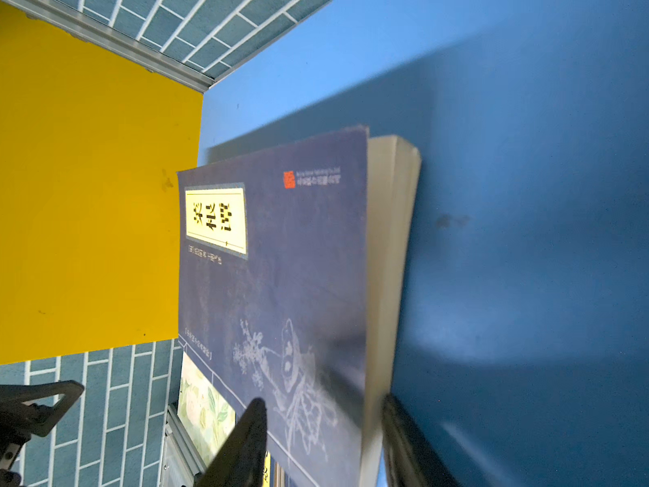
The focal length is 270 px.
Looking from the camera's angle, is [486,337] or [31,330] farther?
[31,330]

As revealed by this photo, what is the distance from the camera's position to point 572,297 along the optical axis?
6.8 centimetres

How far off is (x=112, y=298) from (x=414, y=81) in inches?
9.52

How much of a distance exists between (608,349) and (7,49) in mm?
296

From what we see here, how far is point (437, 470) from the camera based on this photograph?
6.0 centimetres

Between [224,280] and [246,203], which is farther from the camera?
[224,280]

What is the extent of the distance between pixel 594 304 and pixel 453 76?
7.2cm

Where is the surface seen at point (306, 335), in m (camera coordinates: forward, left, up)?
(0.098, 0.007, -0.031)

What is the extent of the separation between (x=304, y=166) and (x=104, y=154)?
0.185m

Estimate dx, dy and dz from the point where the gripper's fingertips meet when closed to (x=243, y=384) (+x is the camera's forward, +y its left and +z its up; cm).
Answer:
(4.4, 3.8, -1.3)

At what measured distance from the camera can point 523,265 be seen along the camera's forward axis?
0.075 meters

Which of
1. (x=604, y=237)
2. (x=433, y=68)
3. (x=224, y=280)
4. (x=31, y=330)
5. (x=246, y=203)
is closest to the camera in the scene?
(x=604, y=237)

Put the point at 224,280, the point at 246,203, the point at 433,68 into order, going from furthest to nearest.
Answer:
the point at 224,280
the point at 246,203
the point at 433,68

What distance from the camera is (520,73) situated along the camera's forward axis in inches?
3.08

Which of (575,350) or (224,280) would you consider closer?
(575,350)

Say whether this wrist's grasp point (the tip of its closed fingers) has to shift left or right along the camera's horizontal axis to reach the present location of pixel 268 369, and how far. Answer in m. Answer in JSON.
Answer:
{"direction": "left", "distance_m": 0.022}

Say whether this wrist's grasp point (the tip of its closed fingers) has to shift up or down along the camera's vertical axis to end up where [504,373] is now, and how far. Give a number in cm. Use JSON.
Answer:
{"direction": "up", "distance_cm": 2.0}

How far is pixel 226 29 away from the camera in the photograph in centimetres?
46.7

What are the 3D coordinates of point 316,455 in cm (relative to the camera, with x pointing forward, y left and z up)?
(9.4, 0.3, -7.0)

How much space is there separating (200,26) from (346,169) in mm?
546

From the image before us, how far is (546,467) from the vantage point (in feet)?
0.224

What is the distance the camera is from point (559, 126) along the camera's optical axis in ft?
0.236

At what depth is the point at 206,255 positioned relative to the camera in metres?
0.170

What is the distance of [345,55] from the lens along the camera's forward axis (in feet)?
0.409

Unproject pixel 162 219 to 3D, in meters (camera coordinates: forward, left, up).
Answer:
(0.226, 0.135, 0.018)

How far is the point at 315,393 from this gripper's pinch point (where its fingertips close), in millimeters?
5

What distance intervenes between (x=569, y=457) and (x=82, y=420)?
79.9 centimetres
